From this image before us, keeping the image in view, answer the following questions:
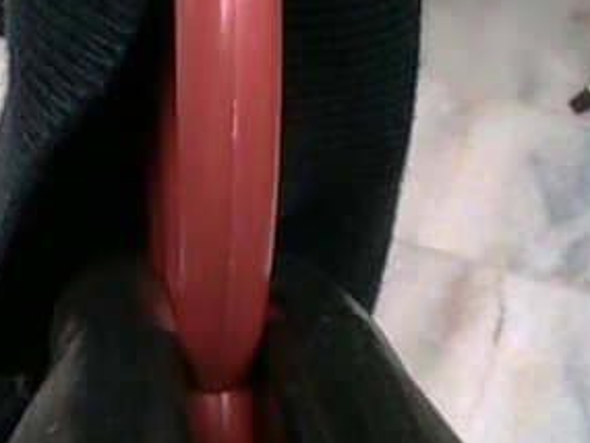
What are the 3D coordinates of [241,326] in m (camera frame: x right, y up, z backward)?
(-0.005, -0.009, -0.072)

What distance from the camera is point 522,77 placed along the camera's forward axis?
124.4cm

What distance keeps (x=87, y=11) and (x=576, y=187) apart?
114.1cm

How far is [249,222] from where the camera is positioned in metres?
0.070

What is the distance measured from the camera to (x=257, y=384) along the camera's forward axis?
0.235 ft

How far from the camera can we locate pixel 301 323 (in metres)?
0.072

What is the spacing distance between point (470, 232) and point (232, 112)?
1031mm

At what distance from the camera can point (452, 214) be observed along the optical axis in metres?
1.085

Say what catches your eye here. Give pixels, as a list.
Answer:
- red hanger (212, 90)

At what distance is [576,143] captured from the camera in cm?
119.8

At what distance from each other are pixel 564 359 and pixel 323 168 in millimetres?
974

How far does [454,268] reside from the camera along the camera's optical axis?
1042 millimetres

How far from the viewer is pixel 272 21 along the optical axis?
0.071 metres

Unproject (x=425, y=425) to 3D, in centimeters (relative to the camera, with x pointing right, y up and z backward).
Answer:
(1.0, -1.6, -6.5)
